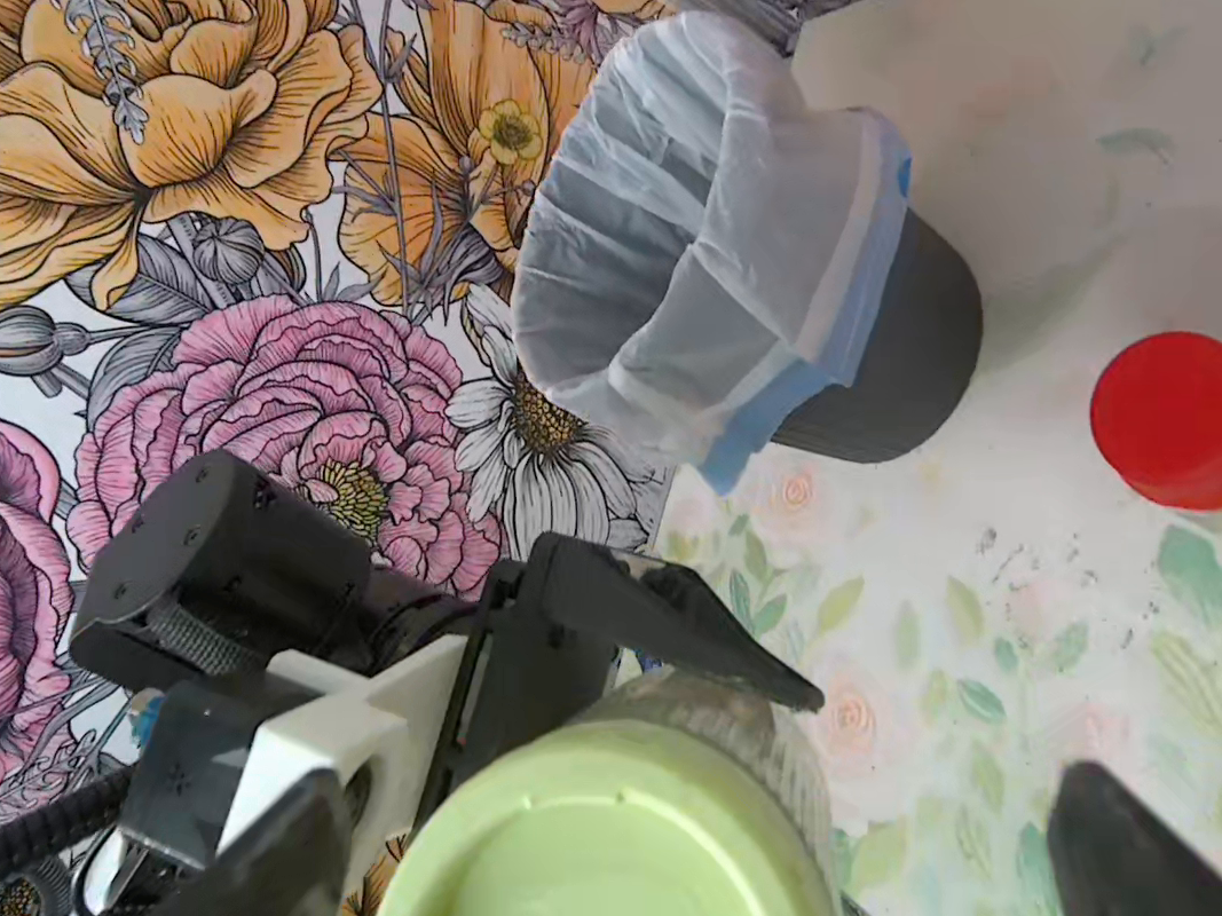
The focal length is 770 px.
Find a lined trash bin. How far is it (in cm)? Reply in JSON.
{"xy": [725, 258], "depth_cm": 37.5}
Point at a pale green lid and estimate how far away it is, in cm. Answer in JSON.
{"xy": [605, 878], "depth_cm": 13.5}
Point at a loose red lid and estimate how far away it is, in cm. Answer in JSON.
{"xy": [1189, 419], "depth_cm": 32.2}
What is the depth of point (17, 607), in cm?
57.3
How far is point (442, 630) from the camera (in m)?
0.238
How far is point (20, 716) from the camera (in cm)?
58.2
